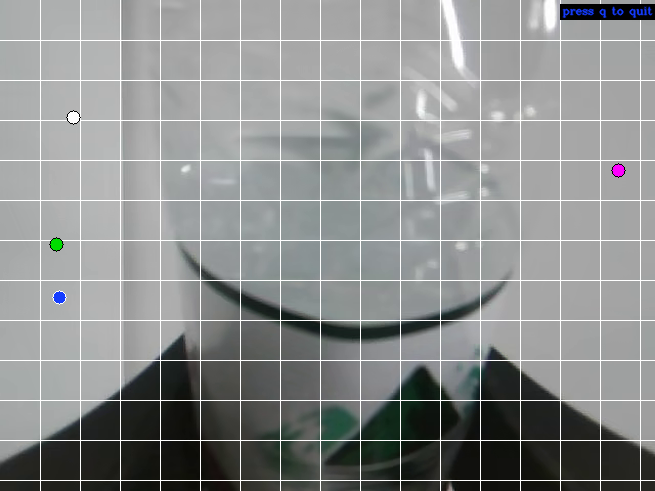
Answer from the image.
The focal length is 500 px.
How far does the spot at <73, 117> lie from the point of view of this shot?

18.9 inches

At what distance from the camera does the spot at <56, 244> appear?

16.6 inches

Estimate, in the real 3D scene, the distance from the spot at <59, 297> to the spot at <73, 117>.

7.0 inches

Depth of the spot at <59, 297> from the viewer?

16.2 inches

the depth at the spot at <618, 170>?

14.2 inches

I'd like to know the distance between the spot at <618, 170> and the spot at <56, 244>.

17.4 inches

